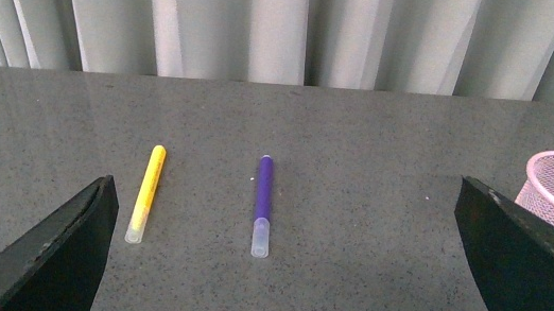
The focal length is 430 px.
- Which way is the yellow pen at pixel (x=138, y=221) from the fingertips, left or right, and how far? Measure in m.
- left: 0.11m
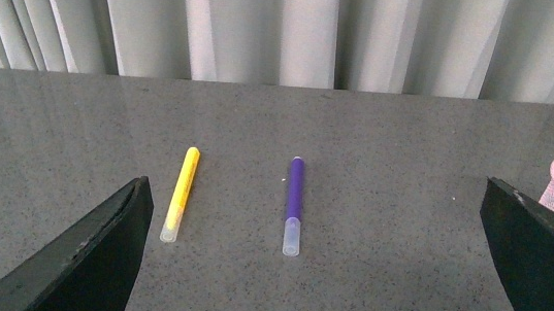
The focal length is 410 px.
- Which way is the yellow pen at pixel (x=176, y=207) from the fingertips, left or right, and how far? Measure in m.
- left: 0.11m
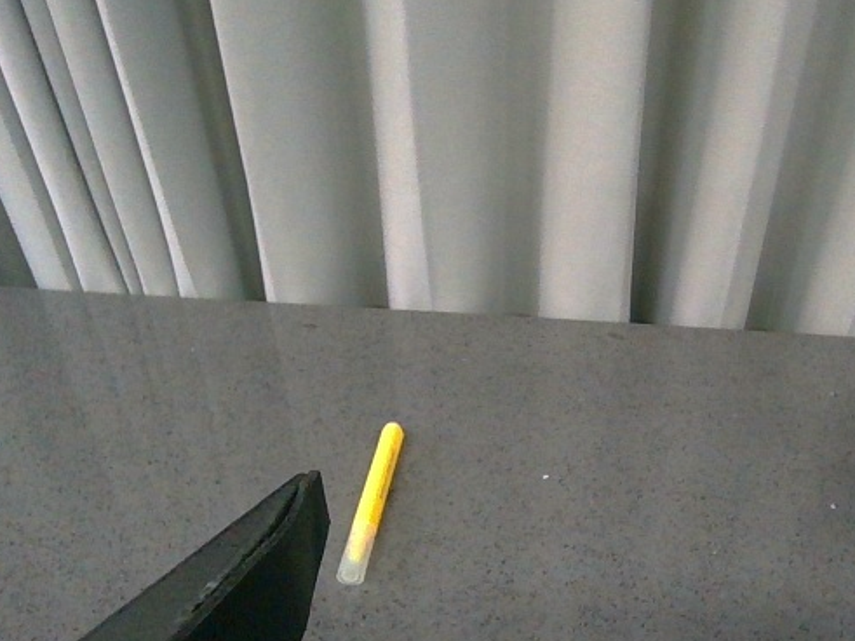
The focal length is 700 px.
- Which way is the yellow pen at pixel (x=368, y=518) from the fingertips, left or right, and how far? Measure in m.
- left: 0.11m
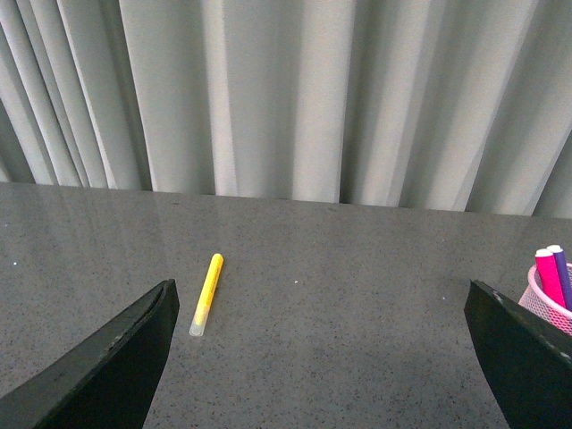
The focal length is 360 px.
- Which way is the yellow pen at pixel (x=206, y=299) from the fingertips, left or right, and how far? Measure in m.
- left: 0.10m
